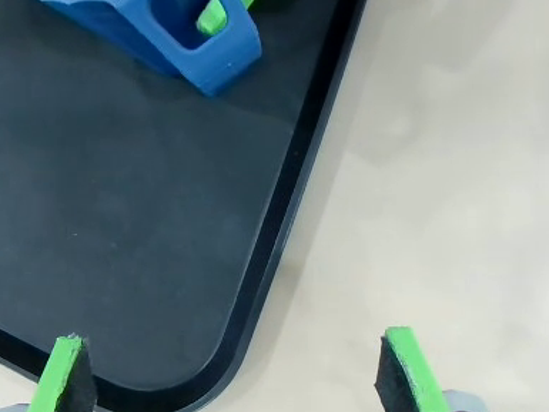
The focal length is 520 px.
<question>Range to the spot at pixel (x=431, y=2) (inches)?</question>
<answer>about 10.0 in</answer>
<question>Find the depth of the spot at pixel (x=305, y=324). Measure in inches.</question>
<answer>about 10.0 in</answer>
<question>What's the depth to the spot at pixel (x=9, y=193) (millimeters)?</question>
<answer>about 261 mm</answer>
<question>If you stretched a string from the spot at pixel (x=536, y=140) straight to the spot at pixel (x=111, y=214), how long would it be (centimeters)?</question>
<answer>about 22.7 cm</answer>
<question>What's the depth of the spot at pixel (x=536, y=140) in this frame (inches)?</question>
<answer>about 9.8 in</answer>
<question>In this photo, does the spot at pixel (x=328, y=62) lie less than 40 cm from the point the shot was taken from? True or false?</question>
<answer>true</answer>
